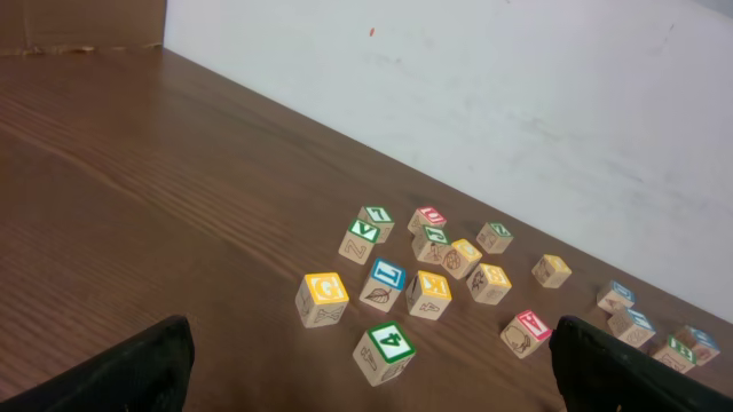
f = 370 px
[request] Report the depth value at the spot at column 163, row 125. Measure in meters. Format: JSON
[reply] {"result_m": 0.451}
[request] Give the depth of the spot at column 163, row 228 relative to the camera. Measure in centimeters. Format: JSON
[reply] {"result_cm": 32.1}
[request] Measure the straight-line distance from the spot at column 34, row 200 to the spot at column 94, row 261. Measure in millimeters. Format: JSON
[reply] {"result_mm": 82}
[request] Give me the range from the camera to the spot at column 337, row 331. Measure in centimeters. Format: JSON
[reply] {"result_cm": 30.0}
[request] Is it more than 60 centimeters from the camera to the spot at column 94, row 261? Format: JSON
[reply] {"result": false}
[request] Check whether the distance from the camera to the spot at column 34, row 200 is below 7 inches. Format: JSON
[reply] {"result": false}
